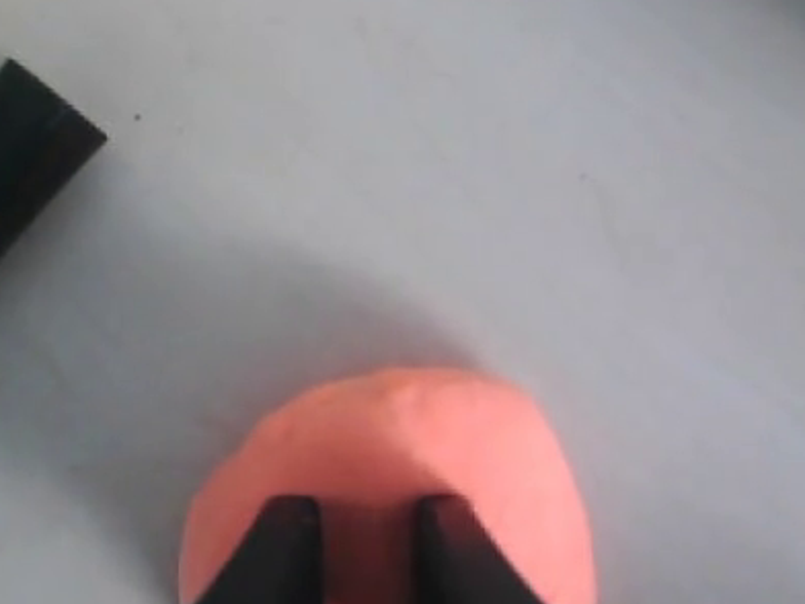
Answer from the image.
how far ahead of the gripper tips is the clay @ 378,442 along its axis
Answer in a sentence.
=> Along the tool axis, the clay @ 378,442 sits beyond the tool tip by 0.006 m.
